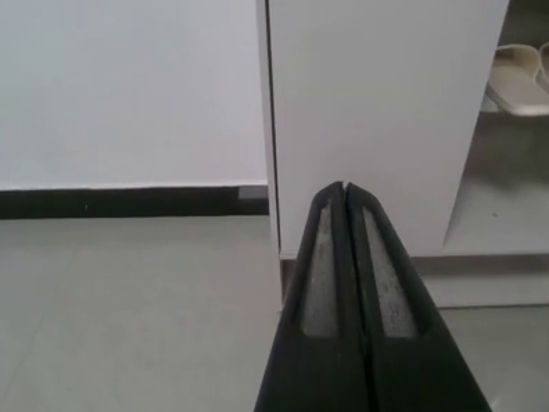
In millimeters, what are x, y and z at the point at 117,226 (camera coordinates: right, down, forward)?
(-291, 39, 863)

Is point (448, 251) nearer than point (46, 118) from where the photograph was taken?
Yes

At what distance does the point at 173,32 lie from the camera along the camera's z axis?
673mm

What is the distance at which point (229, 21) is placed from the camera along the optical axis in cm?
66.1

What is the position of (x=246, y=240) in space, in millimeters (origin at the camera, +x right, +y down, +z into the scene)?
(-51, 62, 822)

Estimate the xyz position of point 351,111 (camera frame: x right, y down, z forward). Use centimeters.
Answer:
(7.8, -9.6, 46.4)

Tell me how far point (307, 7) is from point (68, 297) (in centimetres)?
59.4

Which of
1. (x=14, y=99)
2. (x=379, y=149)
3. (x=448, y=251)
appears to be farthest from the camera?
(x=14, y=99)

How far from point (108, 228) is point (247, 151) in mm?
299

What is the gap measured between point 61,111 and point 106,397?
0.45 metres

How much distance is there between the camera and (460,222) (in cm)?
65.2

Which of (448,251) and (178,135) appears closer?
(448,251)

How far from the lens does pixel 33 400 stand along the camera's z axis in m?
0.62

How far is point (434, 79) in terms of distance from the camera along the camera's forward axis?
44.4 cm

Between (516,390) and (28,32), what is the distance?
850 millimetres

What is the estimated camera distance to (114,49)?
0.69 m

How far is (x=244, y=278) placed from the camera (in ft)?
2.49

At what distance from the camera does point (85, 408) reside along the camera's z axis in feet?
1.99

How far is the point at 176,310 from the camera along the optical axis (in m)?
0.72

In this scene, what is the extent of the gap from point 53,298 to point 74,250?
0.340ft

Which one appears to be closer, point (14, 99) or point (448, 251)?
point (448, 251)

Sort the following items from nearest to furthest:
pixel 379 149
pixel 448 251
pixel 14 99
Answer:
1. pixel 379 149
2. pixel 448 251
3. pixel 14 99

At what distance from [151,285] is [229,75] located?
0.36 metres
